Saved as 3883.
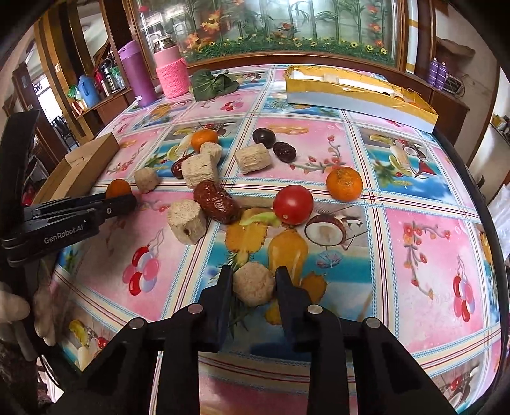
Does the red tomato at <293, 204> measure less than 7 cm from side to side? yes
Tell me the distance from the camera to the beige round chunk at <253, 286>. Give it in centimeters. 11.2
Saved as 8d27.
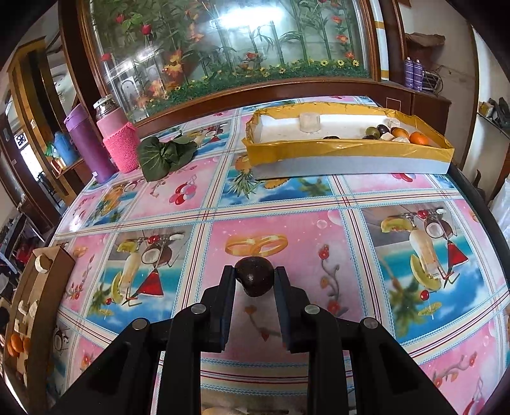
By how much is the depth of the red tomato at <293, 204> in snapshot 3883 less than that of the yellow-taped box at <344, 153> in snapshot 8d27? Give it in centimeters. 4.6
